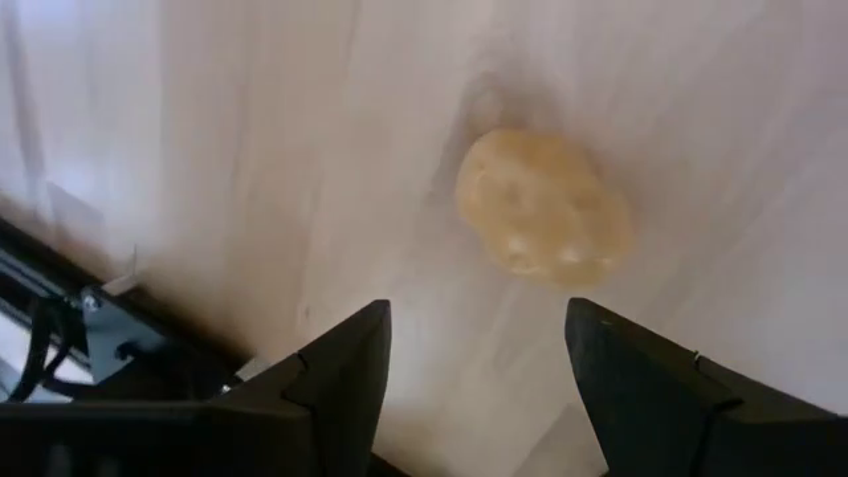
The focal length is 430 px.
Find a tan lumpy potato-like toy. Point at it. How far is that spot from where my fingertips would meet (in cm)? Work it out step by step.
Where the fingertips would meet: at (467, 317), depth ≈ 11.0 cm
Tan lumpy potato-like toy: at (549, 219), depth ≈ 12.5 cm
Ahead = object depth - fingertip depth = 12.5 - 11.0 = 1.5 cm
Right of the fingertips ≈ 2.5 cm
Down from the fingertips ≈ -2.6 cm
Total distance = √(ahead² + right² + down²) = √(1.5² + 2.5² + (-2.6)²) = 3.9 cm
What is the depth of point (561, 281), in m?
0.135
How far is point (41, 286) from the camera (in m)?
0.264
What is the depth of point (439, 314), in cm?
18.8
